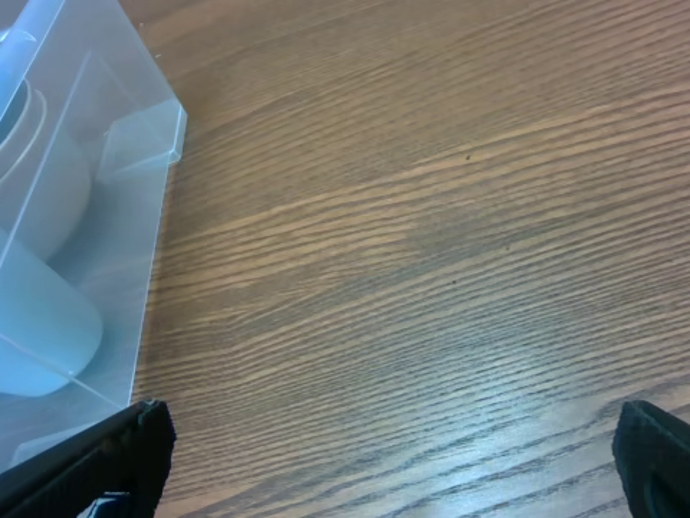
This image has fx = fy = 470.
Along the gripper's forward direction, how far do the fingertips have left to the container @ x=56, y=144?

The container @ x=56, y=144 is 16 cm ahead.

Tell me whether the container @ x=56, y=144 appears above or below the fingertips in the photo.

The container @ x=56, y=144 appears above the fingertips in the photo.

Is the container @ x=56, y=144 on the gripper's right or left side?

Going by the photo, left.

